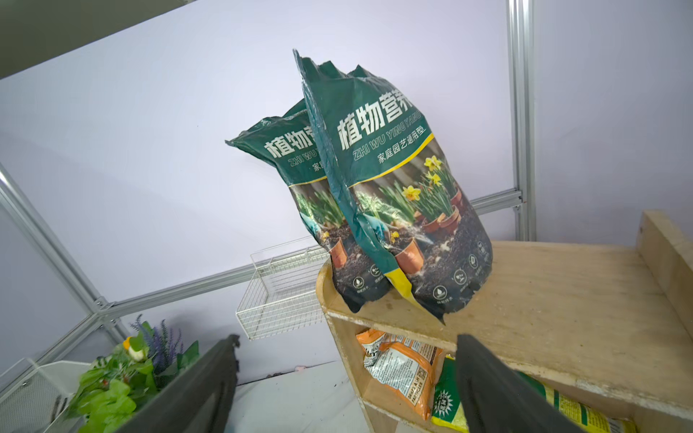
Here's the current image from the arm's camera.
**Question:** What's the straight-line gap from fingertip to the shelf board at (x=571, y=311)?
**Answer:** 30.9 cm

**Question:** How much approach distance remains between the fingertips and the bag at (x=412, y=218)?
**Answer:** 19.3 cm

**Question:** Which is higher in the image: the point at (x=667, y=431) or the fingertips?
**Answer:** The fingertips

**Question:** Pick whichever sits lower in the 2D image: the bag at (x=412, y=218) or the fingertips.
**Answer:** The fingertips

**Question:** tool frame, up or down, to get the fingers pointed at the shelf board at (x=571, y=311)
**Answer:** Down

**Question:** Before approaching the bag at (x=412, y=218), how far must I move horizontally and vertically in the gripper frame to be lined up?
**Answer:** Right 8.1 cm, down 4.7 cm

